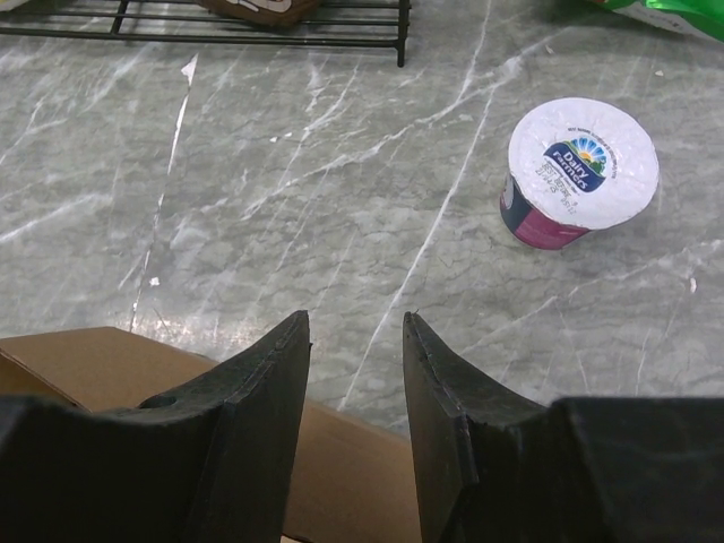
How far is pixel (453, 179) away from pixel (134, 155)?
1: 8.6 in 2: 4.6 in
1: 8.6 in
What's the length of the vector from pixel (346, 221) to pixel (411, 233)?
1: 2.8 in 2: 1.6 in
2: 1.6 in
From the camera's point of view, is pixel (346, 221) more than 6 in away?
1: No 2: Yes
2: Yes
